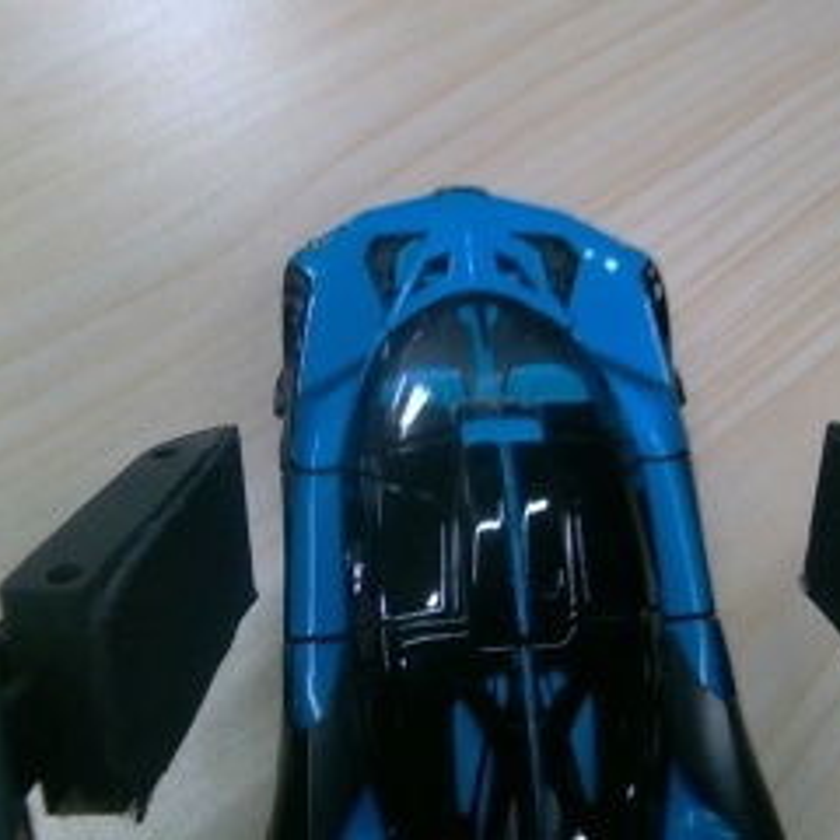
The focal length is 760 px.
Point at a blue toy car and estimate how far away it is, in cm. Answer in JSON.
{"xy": [512, 708], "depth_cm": 8.6}
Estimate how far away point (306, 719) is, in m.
0.09
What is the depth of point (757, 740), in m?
0.12
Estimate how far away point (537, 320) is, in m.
0.12
